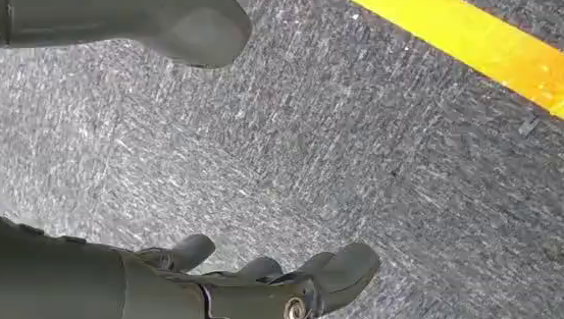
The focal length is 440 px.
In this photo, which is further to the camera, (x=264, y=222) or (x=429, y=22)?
(x=264, y=222)

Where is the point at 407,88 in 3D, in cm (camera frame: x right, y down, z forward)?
(17.8, -10.1, 64.8)

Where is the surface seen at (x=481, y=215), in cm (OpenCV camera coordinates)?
(28.9, 8.2, 65.1)

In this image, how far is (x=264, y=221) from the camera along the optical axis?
0.821m

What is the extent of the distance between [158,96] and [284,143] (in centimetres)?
27.3

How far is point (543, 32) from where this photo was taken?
562mm

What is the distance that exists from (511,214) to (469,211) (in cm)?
5.4

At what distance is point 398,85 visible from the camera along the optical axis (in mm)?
651

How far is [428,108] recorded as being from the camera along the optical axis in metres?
0.643

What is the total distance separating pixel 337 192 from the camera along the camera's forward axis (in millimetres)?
741

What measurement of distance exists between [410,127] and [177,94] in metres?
0.423

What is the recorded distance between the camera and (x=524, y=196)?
62.0 cm

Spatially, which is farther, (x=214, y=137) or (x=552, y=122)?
(x=214, y=137)

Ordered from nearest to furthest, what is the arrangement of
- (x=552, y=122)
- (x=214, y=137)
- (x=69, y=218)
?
(x=552, y=122) < (x=214, y=137) < (x=69, y=218)

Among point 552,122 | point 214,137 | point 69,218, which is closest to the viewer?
point 552,122

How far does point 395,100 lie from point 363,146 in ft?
0.281

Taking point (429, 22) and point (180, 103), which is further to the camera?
point (180, 103)

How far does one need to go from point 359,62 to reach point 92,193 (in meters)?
0.695

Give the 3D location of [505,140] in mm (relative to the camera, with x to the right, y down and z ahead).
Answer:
(299, -25, 612)

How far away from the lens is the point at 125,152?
3.041ft

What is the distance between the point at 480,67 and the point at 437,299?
1.201ft

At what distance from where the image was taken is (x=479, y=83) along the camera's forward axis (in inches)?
23.86

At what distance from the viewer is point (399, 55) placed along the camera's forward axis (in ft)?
2.101
